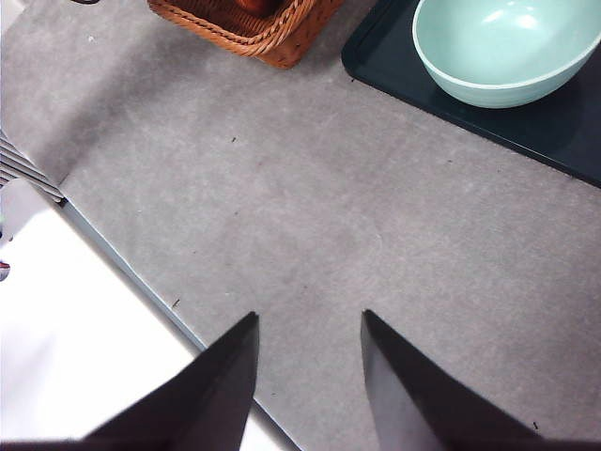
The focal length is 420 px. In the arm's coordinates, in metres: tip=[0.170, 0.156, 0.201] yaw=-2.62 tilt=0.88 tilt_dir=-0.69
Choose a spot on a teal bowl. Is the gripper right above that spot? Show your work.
Teal bowl: pixel (498, 54)
Going straight down, the gripper lands at: (415, 380)
Gap right in the image ≈ 0.089 m
Gap up in the image ≈ 0.235 m
Image right, in the arm's axes = (cos(yaw), sin(yaw)) = (cos(-2.62), sin(-2.62)) = (-0.867, -0.498)
Image up, in the arm's axes = (-sin(yaw), cos(yaw)) = (0.498, -0.867)
Move = gap right × image right + gap up × image up = 0.089 × (-0.867, -0.498) + 0.235 × (0.498, -0.867) = (0.040, -0.248) m
New position = tip + move = (0.170, 0.156) + (0.040, -0.248) = (0.210, -0.092) m
Distance to move = √(0.040² + (-0.248)²) = 0.251 m
Lined up (within 0.02 m)? 0.251 ≥ 0.02, so no
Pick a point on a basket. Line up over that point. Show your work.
Basket: pixel (278, 39)
Going straight down, the gripper lands at: (415, 380)
Gap right in the image ≈ -0.069 m
Gap up in the image ≈ 0.251 m
Image right, in the arm's axes = (cos(yaw), sin(yaw)) = (cos(-2.62), sin(-2.62)) = (-0.867, -0.498)
Image up, in the arm's axes = (-sin(yaw), cos(yaw)) = (0.498, -0.867)
Move = gap right × image right + gap up × image up = -0.069 × (-0.867, -0.498) + 0.251 × (0.498, -0.867) = (0.185, -0.183) m
New position = tip + move = (0.170, 0.156) + (0.185, -0.183) = (0.355, -0.027) m
Distance to move = √(0.185² + (-0.183)²) = 0.260 m
Lined up to begin with (within 0.02 m)? 0.260 ≥ 0.02, so no
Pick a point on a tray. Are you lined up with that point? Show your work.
Tray: pixel (556, 131)
Going straight down, the gripper lands at: (415, 380)
Gap right in the image ≈ 0.113 m
Gap up in the image ≈ 0.159 m
Image right, in the arm's axes = (cos(yaw), sin(yaw)) = (cos(-2.62), sin(-2.62)) = (-0.867, -0.498)
Image up, in the arm's axes = (-sin(yaw), cos(yaw)) = (0.498, -0.867)
Move = gap right × image right + gap up × image up = 0.113 × (-0.867, -0.498) + 0.159 × (0.498, -0.867) = (-0.019, -0.194) m
New position = tip + move = (0.170, 0.156) + (-0.019, -0.194) = (0.151, -0.038) m
Distance to move = √((-0.019)² + (-0.194)²) = 0.195 m
Lined up (within 0.02 m)? 0.195 ≥ 0.02, so no
